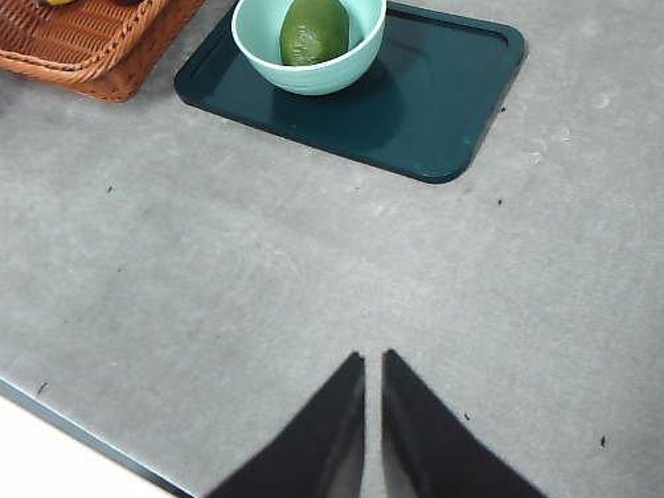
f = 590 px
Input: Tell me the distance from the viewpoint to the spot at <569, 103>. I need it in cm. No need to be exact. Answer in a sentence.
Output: The spot at <569, 103> lies at roughly 44 cm from the camera.
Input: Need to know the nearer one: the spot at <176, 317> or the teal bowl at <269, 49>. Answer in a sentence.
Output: Out of the spot at <176, 317> and the teal bowl at <269, 49>, closest to the camera is the spot at <176, 317>.
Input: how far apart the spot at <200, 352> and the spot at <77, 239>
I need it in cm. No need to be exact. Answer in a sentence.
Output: The 3D distance between the spot at <200, 352> and the spot at <77, 239> comes to 14 cm.
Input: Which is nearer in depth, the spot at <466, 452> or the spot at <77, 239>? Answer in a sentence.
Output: When the spot at <466, 452> and the spot at <77, 239> are compared by distance to the camera, the closer is the spot at <466, 452>.
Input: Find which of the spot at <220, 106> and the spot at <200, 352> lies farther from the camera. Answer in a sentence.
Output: Of the spot at <220, 106> and the spot at <200, 352>, the one farther from the camera is the spot at <220, 106>.
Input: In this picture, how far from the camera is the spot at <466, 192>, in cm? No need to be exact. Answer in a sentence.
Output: The depth of the spot at <466, 192> is 42 cm.
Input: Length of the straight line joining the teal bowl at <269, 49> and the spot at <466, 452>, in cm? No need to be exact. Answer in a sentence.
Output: The actual distance between the teal bowl at <269, 49> and the spot at <466, 452> is close to 45 cm.
